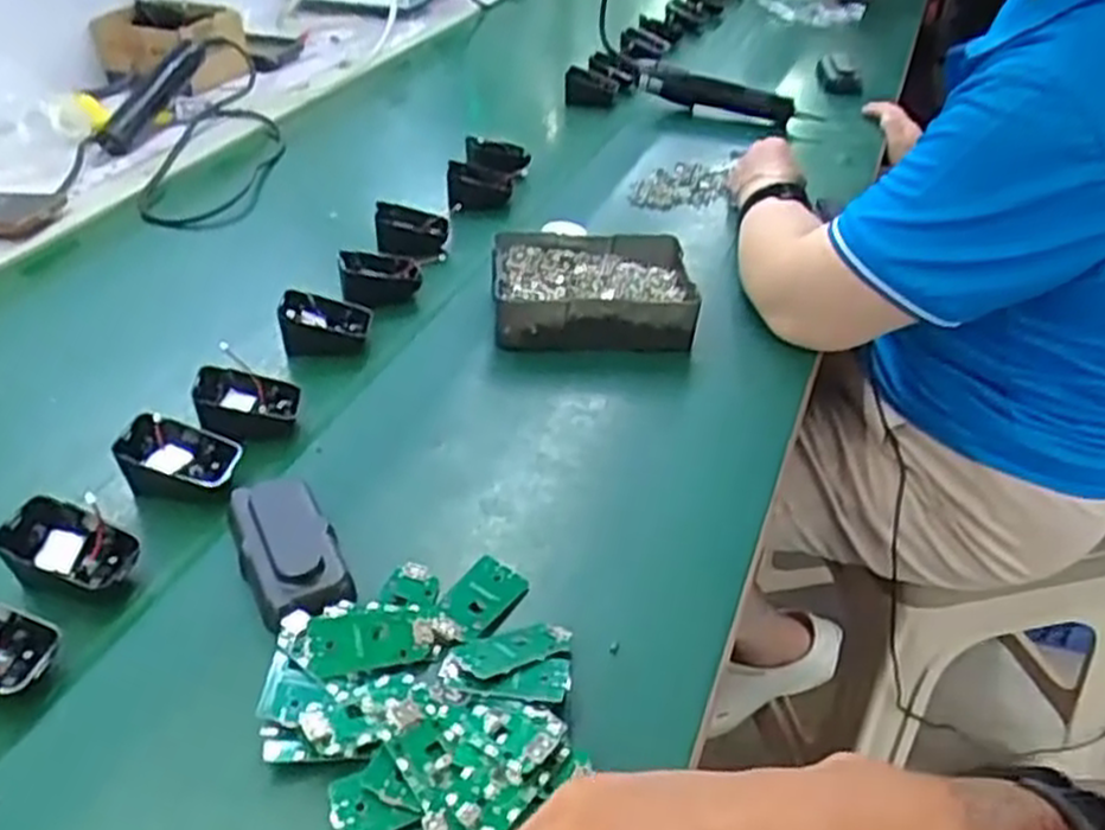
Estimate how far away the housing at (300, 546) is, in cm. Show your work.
Endpoints: (261, 481), (318, 613)
Actual size: about 8.1 cm
Apparent size = sqrt((318 - 261)^2 + (613 - 481)^2) = 144 px
Focal length: about 920 px
Distance = focal length * actual size / apparent size = 920 * 8.1 / 144 = 51.8 cm
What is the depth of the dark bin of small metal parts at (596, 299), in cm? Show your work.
Endpoints: (491, 292), (699, 294)
Actual size: about 17.1 cm
Apparent size = sqrt((699 - 491)^2 + (294 - 292)^2) = 208 px
Distance = focal length * actual size / apparent size = 920 * 17.1 / 208 = 75.6 cm
